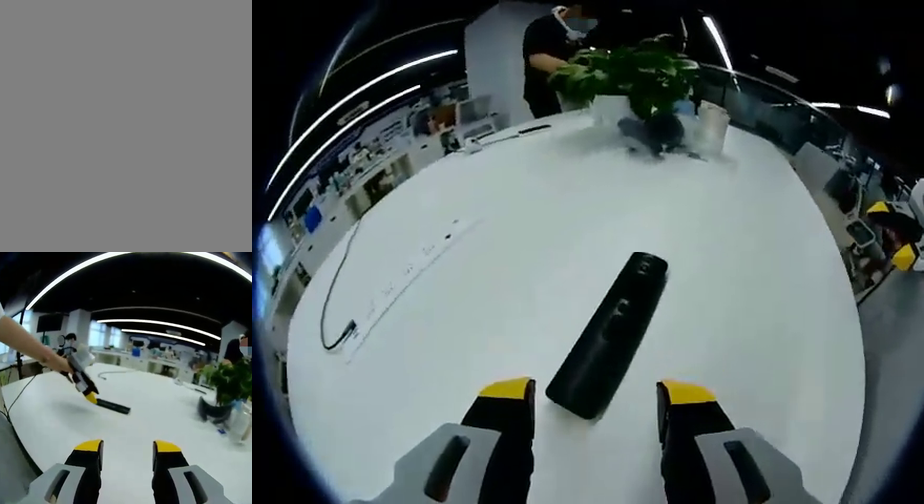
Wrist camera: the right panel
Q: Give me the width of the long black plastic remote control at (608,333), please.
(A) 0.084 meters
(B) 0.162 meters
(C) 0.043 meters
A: (C) 0.043 meters
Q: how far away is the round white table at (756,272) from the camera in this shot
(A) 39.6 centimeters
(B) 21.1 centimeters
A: (B) 21.1 centimeters
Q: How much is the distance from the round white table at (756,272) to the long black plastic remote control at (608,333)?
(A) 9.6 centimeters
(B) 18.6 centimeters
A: (B) 18.6 centimeters
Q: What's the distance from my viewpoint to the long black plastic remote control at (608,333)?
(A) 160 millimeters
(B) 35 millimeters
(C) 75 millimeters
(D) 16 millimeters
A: (A) 160 millimeters
